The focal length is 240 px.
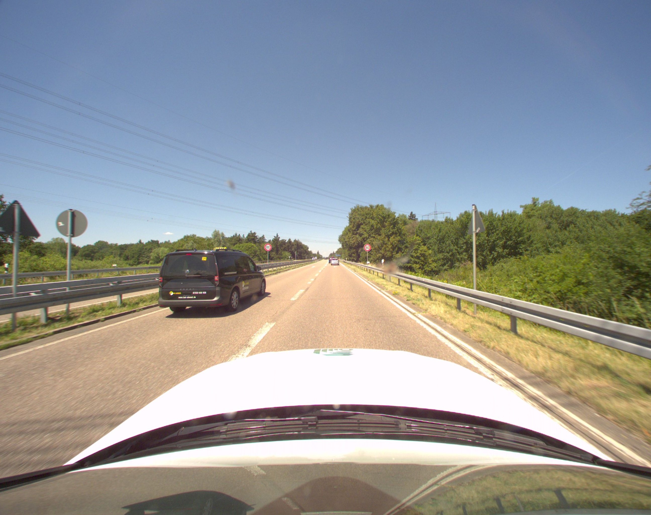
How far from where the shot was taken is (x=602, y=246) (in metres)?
5.89

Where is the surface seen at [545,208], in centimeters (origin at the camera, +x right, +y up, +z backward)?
(6529, 1415, -7395)

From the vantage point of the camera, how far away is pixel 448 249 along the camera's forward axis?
54407mm

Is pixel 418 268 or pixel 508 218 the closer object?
pixel 418 268

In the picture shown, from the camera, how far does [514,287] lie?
6.81m

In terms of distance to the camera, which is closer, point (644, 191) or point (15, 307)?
point (15, 307)

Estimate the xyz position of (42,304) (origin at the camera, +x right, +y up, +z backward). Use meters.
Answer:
(-6.45, -1.07, -5.47)

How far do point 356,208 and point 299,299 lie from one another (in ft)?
176

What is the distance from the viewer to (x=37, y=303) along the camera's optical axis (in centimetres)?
541

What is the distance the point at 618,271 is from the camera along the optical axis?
218 inches

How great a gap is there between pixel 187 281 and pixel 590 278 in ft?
27.9

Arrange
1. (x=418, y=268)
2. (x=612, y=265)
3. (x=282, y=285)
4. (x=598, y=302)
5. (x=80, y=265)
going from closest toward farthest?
(x=598, y=302), (x=612, y=265), (x=282, y=285), (x=80, y=265), (x=418, y=268)

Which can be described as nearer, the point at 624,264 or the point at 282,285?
the point at 624,264

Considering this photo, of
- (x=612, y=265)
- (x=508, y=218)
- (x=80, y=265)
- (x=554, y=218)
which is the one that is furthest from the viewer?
(x=554, y=218)

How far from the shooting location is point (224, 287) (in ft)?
21.3

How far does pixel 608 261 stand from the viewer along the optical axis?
5734 millimetres

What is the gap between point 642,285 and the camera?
512cm

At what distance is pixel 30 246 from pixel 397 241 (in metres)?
58.3

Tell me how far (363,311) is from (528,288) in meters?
4.54

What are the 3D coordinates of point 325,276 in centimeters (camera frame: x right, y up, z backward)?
(-37, -167, -2024)

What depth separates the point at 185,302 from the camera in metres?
4.94

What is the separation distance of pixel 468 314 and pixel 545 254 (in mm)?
2995

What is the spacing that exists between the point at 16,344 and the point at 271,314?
4.64m
